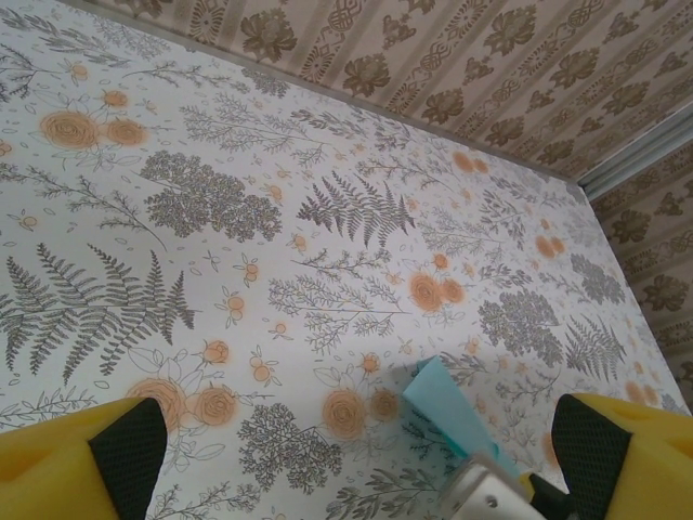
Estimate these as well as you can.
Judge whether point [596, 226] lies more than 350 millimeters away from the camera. Yes
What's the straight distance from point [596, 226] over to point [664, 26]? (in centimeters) 32.8
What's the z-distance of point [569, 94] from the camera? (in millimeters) 663
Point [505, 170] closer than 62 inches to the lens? Yes
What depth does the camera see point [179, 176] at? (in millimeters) 380
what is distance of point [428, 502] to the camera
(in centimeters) 35.2
